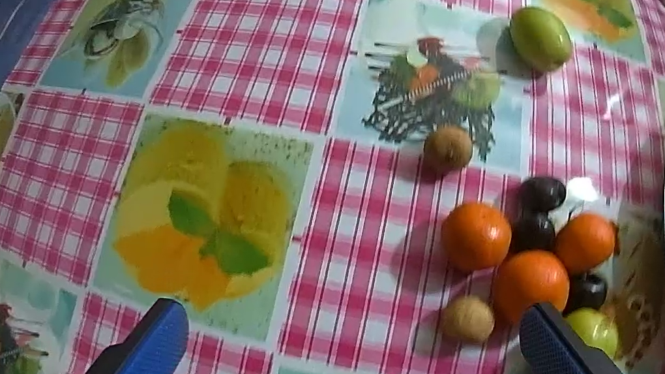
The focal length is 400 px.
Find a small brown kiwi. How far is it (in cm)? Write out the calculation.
Pixel: (446, 147)
Edges: (424, 154), (471, 141)
Apparent size = sqrt((471 - 424)^2 + (154 - 141)^2) = 49 px
Physical size ≈ 2.7 cm
Depth = focal length * physical size / apparent size = 400 * 2.7 / 49 = 22.0 cm
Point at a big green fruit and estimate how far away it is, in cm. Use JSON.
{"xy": [540, 38], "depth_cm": 22.4}
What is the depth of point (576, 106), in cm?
24.3
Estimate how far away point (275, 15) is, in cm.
26.1
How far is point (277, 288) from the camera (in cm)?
20.4
